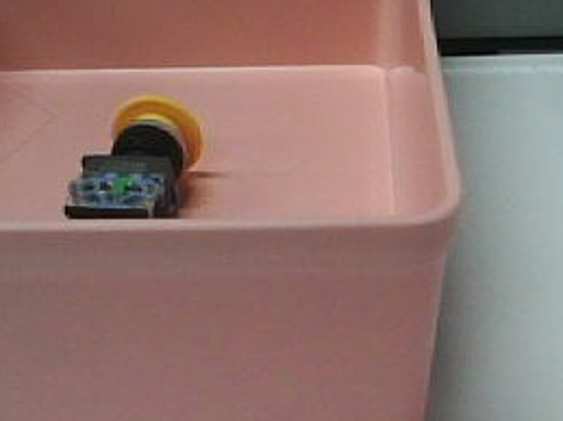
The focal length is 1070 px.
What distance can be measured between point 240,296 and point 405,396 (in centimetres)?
5.7

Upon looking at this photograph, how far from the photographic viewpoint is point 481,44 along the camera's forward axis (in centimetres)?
59.0

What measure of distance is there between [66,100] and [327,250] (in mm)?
315

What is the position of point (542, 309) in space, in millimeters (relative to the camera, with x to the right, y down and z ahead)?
(95, 36, 387)

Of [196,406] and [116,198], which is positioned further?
[116,198]

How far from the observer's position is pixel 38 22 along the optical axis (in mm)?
562

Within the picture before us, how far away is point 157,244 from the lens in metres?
0.26

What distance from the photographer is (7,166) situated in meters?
0.49

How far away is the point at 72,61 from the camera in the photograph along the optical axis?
1.876 feet

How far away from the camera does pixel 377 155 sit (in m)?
0.49

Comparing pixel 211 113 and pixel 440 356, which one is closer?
pixel 440 356

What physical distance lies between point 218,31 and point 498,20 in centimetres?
15.1

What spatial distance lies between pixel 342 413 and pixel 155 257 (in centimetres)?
7.2

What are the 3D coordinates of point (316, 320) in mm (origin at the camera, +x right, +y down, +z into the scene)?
(9, 28, 273)

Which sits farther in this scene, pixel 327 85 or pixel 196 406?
pixel 327 85

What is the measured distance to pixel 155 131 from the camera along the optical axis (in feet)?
1.45

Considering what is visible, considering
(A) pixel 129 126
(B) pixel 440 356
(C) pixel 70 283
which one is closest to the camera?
(C) pixel 70 283

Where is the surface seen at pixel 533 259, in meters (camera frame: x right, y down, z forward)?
(0.099, 0.019, 0.415)

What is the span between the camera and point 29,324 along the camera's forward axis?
0.908ft

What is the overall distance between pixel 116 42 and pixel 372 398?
0.33 metres

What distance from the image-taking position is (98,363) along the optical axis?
0.28m

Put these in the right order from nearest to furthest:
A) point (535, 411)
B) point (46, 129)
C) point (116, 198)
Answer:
point (535, 411), point (116, 198), point (46, 129)

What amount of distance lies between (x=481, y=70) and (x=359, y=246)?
32.4 cm
